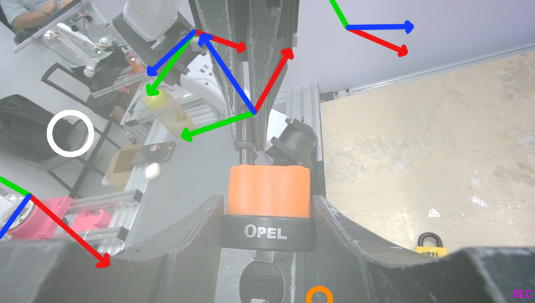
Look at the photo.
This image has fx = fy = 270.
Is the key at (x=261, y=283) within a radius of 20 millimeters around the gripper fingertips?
no

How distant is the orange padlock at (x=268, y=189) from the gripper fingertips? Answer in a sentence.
That's about 17 millimeters.

